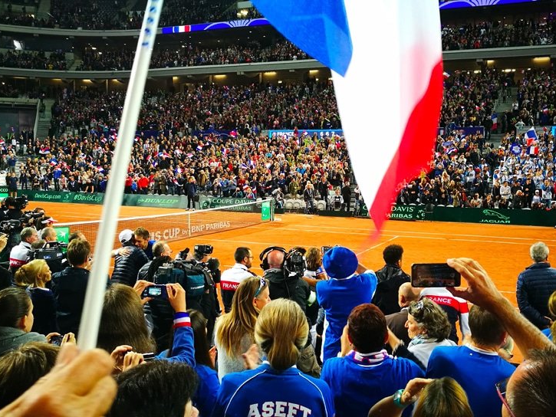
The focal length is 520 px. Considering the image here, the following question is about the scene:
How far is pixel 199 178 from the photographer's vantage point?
32702 millimetres

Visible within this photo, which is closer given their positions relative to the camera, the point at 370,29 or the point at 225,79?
the point at 370,29

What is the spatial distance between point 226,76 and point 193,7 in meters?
11.0

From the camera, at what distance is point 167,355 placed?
321 cm

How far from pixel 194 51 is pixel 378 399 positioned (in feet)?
179

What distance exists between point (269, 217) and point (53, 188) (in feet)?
69.5

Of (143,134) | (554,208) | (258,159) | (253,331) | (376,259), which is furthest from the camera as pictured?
(143,134)

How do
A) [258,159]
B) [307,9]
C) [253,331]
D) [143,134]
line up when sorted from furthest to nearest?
[143,134] → [258,159] → [253,331] → [307,9]

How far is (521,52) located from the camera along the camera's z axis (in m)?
36.9

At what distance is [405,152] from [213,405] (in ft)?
6.17

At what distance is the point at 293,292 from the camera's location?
583 centimetres

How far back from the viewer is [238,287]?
4.16m

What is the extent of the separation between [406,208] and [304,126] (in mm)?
14019

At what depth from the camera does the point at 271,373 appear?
9.21 ft

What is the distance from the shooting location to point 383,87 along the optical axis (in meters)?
2.98

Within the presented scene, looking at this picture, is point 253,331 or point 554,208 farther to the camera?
point 554,208

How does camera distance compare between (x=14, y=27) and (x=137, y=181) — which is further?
(x=14, y=27)

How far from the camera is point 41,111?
55046 millimetres

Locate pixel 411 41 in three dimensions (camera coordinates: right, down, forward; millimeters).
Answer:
(788, -989, 3009)

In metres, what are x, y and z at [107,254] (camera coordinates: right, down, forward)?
(-0.43, 0.12, 1.35)

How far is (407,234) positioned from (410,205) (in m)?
5.48

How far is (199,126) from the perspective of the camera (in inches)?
1715

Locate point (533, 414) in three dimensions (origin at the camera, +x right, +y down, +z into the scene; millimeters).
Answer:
(795, 641, 1564)
